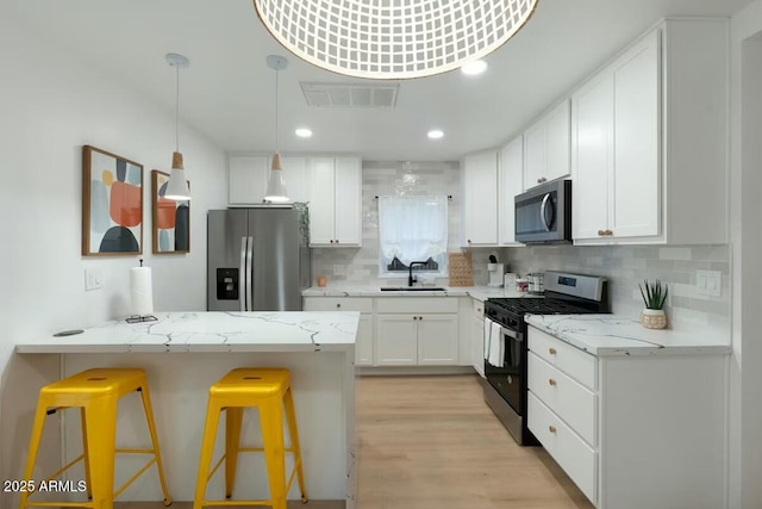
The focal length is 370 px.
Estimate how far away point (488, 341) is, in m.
2.97
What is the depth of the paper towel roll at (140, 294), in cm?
213.9
